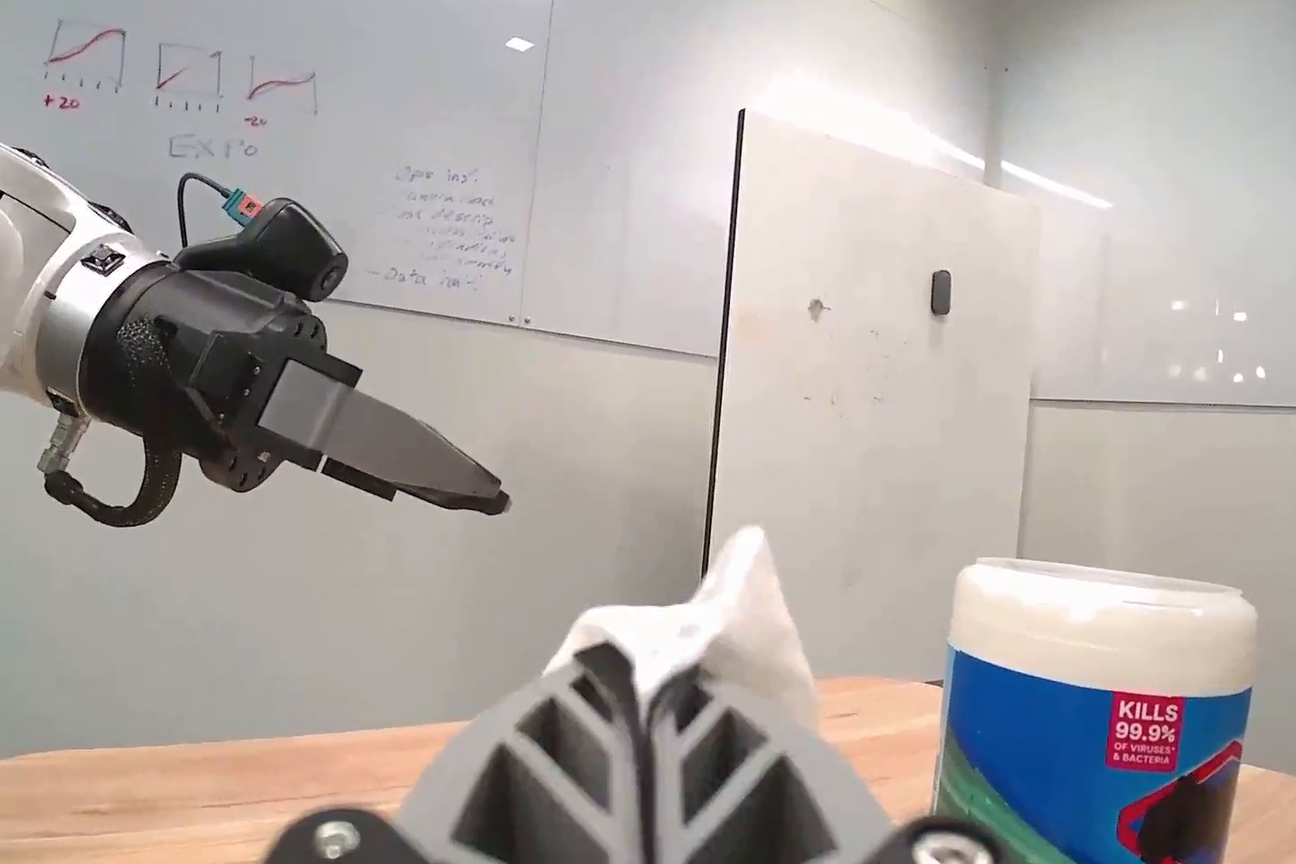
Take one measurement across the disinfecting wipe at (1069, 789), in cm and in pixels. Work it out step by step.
True span ≈ 9.9 cm
Opposite edges: (937, 772), (1230, 811)
Span in the image = √((1230 − 937)² + (811 − 772)²) = 296 px
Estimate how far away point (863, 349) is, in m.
2.337
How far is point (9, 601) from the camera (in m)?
1.544
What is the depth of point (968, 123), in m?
3.002
